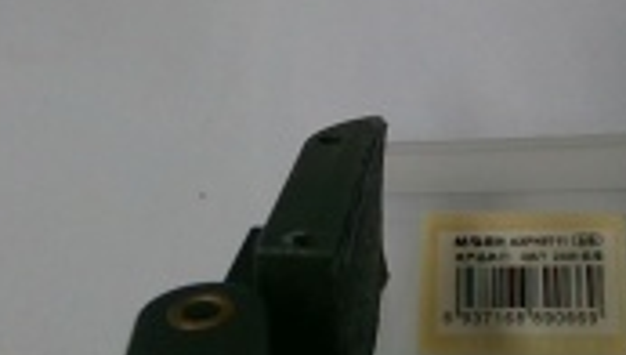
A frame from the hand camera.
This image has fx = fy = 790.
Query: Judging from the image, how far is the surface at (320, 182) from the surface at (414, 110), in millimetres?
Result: I'd say 69 millimetres.
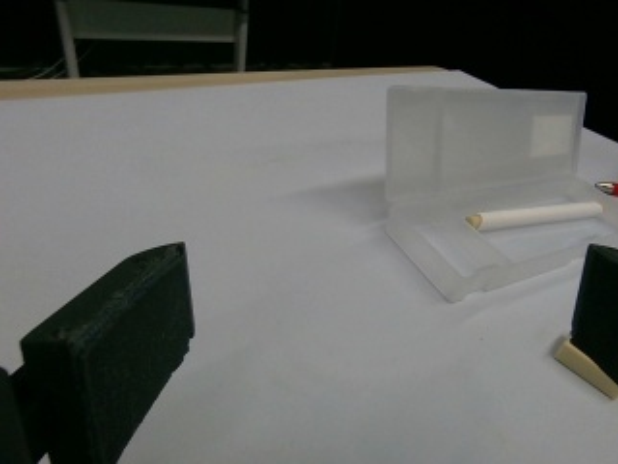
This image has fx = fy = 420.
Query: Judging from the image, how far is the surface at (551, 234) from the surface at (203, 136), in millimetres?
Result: I'd say 284 millimetres.
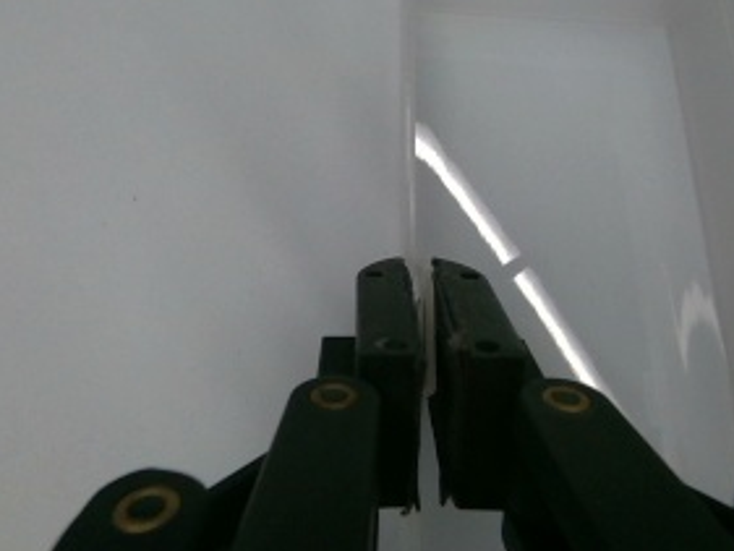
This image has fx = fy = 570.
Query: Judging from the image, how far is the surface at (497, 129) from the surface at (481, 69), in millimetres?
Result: I'd say 18 millimetres.
